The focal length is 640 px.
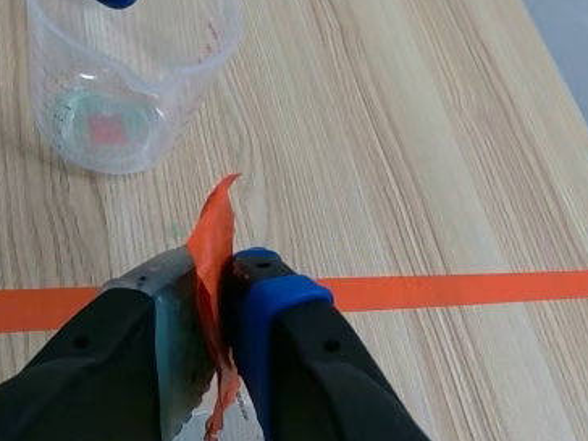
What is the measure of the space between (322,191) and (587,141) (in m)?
0.251

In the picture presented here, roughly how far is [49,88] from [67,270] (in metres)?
0.081

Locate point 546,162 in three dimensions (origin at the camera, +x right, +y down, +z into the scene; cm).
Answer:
(18.3, -4.2, 46.2)

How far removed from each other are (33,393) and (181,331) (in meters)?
0.040

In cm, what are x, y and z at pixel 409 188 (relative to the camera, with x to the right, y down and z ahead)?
(7.1, -2.0, 39.5)

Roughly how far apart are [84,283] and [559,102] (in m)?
0.396

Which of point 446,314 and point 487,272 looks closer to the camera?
point 446,314

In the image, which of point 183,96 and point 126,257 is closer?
point 183,96

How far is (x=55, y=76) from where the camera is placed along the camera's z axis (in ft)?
0.862

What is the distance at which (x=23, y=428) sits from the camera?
6.7cm

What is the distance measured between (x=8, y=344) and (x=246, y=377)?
0.602 ft

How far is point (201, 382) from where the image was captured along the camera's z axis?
0.406ft

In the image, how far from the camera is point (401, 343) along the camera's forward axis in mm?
334

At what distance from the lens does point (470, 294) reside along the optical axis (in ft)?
1.212

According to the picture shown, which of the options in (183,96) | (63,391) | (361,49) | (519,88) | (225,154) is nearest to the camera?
(63,391)

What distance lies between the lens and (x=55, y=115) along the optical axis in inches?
11.21

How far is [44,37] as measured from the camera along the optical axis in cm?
24.9

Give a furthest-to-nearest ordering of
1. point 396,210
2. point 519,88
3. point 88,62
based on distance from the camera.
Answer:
point 519,88 → point 396,210 → point 88,62

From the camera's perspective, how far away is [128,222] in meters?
0.310

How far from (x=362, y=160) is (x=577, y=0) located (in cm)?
59.6

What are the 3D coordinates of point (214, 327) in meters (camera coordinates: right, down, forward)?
(-0.015, 0.020, 0.119)

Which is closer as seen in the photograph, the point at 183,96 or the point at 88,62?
the point at 88,62

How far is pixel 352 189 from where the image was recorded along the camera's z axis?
1.237 feet
